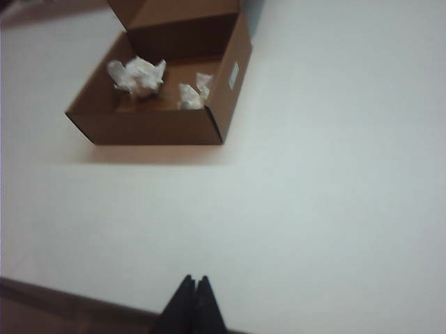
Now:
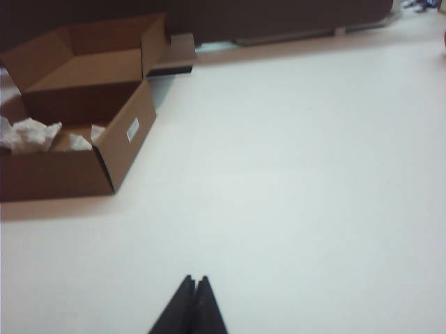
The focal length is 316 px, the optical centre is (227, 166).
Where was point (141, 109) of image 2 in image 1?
[239, 50]
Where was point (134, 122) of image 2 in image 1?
[234, 68]
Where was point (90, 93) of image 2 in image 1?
[189, 29]
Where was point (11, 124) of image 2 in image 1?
[124, 66]
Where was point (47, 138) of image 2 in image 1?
[157, 83]
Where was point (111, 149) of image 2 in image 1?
[218, 105]
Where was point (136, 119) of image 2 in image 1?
[235, 63]
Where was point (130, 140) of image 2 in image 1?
[232, 88]
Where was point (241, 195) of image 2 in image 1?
[343, 155]
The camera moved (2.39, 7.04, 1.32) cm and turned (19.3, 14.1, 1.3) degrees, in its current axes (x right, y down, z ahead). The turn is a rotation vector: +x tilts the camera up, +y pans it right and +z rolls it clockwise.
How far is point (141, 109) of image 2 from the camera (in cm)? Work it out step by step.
Same point in image 1: (239, 50)
Lens distortion: small
Without the rotation = (239, 50) rotated by (-19.3, -14.1, -1.3) degrees = (160, 161)
Disparity in y = 161 - 109 = 52 px
Pixels from centre = 161 - 166 = -5 px
Depth = (focal length × move down - pixels from centre × move ahead) / disparity = (316 × 7.04 - (-5) × 1.32) / 52 = (2224.64 - (-6.6)) / 52 = 2231.24 / 52 = 42.9 cm
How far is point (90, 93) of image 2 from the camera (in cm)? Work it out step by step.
Same point in image 1: (189, 29)
Lens distortion: small
Without the rotation = (189, 29) rotated by (-19.3, -14.1, -1.3) degrees = (110, 141)
Disparity in y = 141 - 93 = 48 px
Pixels from centre = 141 - 166 = -25 px
Depth = (focal length × move down - pixels from centre × move ahead) / disparity = (316 × 7.04 - (-25) × 1.32) / 48 = (2224.64 - (-33)) / 48 = 2257.64 / 48 = 47.0 cm
